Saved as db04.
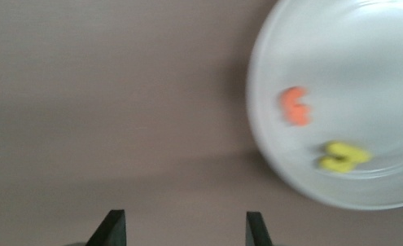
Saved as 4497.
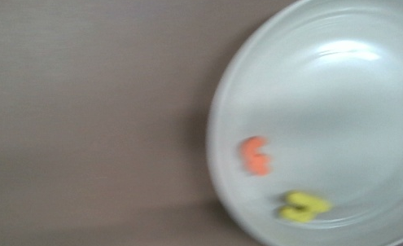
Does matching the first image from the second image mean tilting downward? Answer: yes
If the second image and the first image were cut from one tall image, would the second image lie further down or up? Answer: up
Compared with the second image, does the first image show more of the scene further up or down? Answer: down
